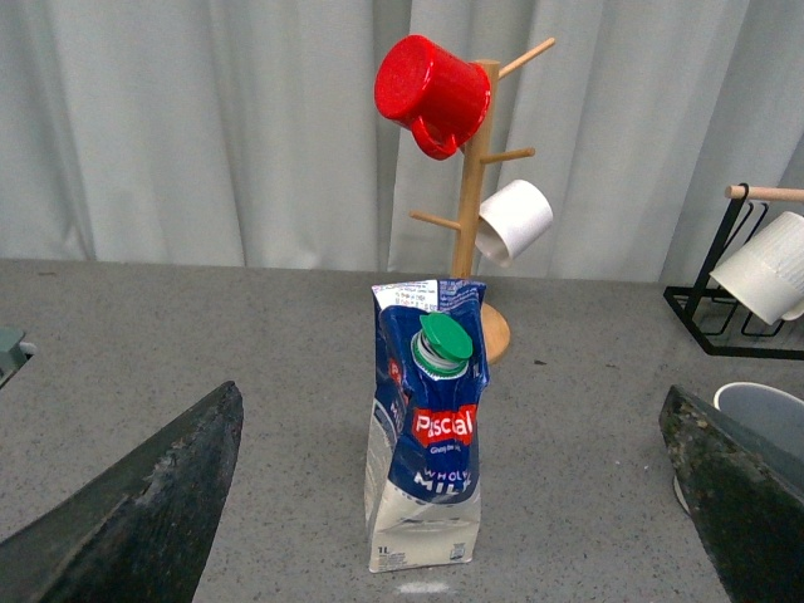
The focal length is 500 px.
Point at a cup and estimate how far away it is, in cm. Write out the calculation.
Location: (434, 93)
Edge pixels: (388, 52), (475, 130)
Size in the image = sqrt((475 - 388)^2 + (130 - 52)^2) = 117 px
Real size: about 9.4 cm
Distance = focal length * real size / size in the image = 500 * 9.4 / 117 = 40.2 cm
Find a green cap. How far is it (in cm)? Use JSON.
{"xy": [450, 342], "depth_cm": 25.3}
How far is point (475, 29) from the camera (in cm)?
54.3
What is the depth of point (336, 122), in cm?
58.5
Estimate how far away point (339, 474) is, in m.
0.417
